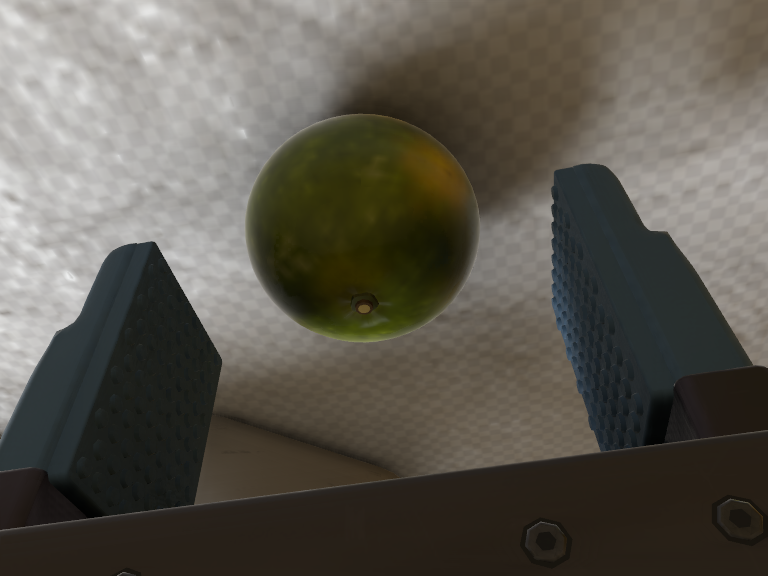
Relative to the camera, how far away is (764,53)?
147 mm

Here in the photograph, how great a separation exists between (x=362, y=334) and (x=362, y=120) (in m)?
0.047

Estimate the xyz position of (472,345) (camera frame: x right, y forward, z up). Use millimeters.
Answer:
(31, 215, -20)

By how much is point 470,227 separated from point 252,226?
0.047m

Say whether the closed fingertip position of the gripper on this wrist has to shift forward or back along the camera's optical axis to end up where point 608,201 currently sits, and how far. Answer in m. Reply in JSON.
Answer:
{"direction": "back", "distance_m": 0.028}

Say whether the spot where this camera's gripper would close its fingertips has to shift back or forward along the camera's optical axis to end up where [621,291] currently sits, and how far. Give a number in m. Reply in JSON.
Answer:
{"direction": "back", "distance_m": 0.041}

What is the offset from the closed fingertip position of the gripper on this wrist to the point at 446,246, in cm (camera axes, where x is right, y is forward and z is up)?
(1.7, -0.2, 0.6)

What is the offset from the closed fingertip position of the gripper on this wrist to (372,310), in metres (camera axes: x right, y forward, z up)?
(0.001, 0.000, -0.007)

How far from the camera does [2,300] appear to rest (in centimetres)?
19.2

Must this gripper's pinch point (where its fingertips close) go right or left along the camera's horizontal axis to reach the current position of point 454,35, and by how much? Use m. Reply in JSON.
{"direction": "right", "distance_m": 0.020}

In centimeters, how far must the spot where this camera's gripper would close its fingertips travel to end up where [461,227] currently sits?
2.3

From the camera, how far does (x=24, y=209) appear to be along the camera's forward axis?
0.169 metres

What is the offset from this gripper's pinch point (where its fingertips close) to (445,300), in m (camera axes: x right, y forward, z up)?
(0.017, 0.008, -0.005)

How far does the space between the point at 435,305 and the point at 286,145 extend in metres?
0.048

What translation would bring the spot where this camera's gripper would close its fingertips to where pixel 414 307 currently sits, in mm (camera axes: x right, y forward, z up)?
(10, 3, -7)

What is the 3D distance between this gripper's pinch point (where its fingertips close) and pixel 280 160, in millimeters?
30

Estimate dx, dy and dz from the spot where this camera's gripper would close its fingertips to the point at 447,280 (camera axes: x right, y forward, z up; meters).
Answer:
(0.017, 0.003, -0.001)

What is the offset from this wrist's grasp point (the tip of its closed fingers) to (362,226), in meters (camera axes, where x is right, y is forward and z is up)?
(-0.001, -0.009, 0.010)

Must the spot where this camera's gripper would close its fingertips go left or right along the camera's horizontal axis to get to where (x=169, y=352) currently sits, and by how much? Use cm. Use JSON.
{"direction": "left", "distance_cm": 3.8}

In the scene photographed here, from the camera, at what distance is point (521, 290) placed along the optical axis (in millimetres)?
197
